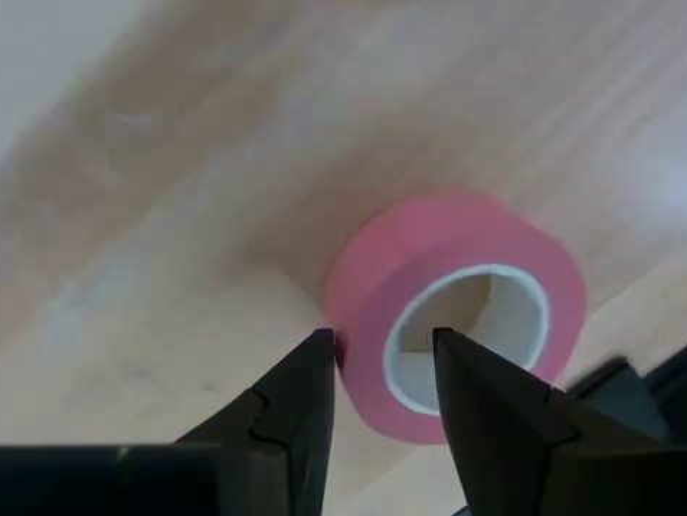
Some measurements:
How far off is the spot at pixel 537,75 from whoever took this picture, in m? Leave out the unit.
0.113
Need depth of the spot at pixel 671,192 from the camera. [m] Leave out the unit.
0.138
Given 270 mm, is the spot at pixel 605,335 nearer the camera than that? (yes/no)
Yes
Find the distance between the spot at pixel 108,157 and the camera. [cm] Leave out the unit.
9.7
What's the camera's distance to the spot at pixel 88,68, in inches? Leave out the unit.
3.5
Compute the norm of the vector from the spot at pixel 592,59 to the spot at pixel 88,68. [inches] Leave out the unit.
4.5
